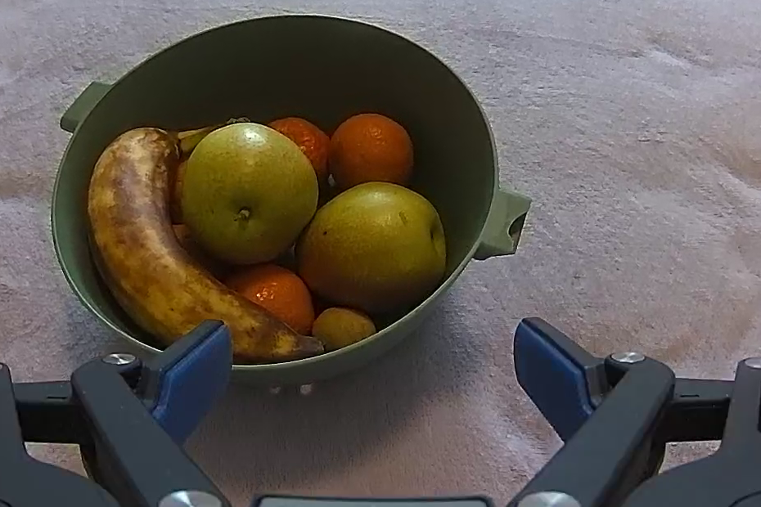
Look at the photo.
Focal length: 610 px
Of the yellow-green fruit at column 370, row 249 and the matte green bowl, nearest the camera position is the yellow-green fruit.
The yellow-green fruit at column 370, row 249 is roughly 64 millimeters across.
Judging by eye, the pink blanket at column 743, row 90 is 371 millimeters from the camera.
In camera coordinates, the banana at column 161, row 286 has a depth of 219 millimeters.
